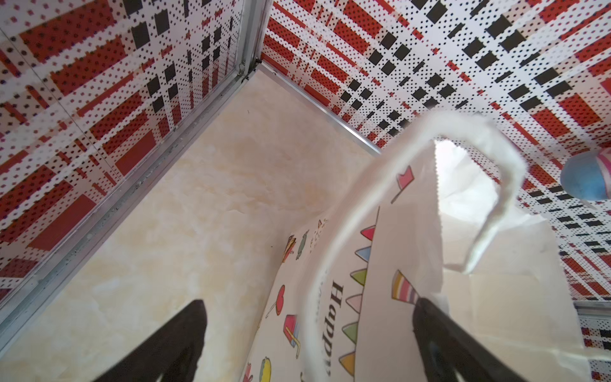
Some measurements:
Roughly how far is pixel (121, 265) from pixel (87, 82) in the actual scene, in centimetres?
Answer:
18.8
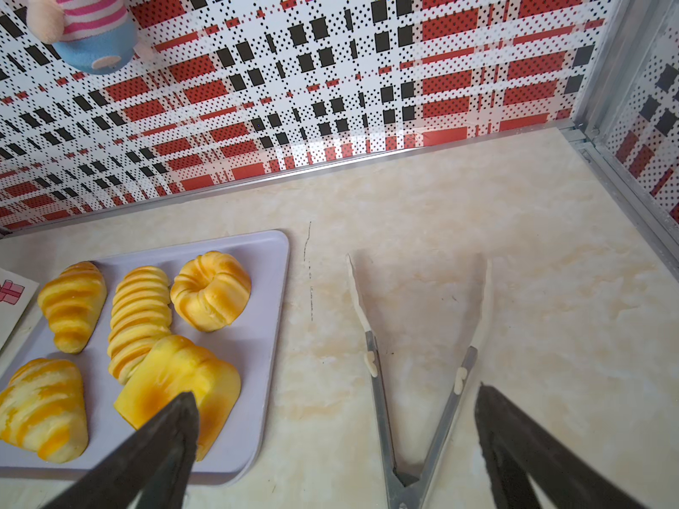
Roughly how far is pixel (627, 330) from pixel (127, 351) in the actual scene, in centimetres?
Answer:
49.1
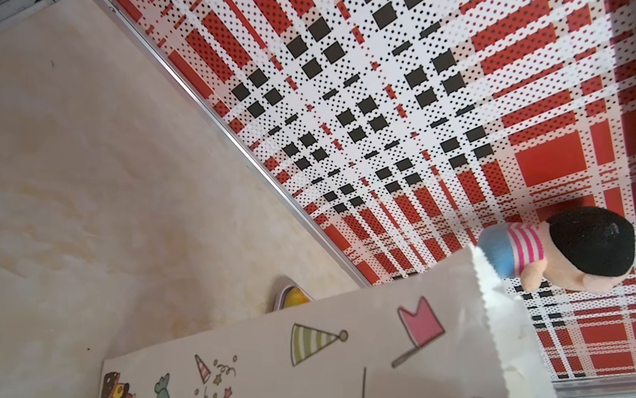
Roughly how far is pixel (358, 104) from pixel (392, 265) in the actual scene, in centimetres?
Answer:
34.8
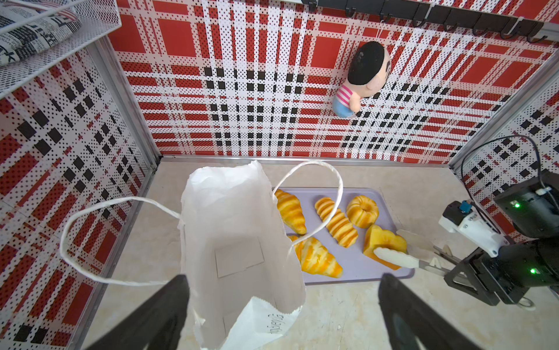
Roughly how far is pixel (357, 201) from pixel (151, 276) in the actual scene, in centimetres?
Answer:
55.4
